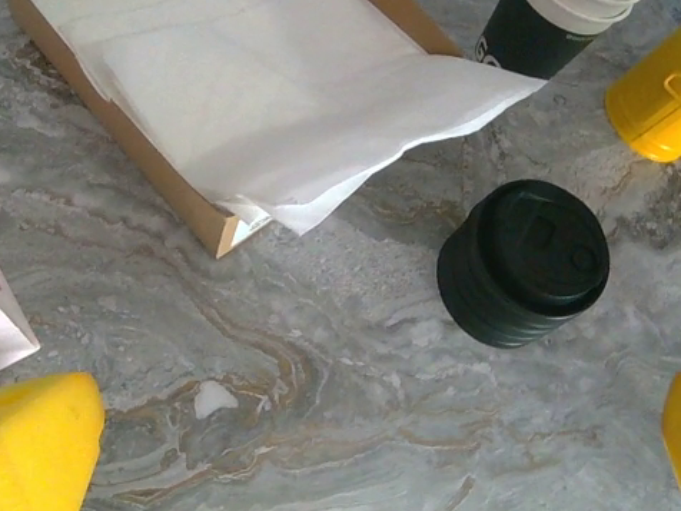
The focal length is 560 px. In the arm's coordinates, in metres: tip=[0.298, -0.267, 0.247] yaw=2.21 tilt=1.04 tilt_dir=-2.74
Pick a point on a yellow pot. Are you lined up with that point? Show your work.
Yellow pot: at (675, 95)
Spot straight below the gripper: (218, 491)
Offset right in the image ≈ 0.309 m
Offset up in the image ≈ 0.281 m
Image right, in the arm's axes = (cos(yaw), sin(yaw)) = (cos(2.21), sin(2.21)) = (-0.597, 0.803)
Image up, in the arm's axes = (-sin(yaw), cos(yaw)) = (-0.803, -0.597)
Move = offset right × image right + offset up × image up = 0.309 × (-0.597, 0.803) + 0.281 × (-0.803, -0.597) = (-0.410, 0.080) m
New position = tip + move = (0.298, -0.267) + (-0.410, 0.080) = (-0.112, -0.187) m
Distance to move = √((-0.410)² + 0.080²) = 0.418 m
Lined up (within 0.02 m)? 0.418 ≥ 0.02, so no
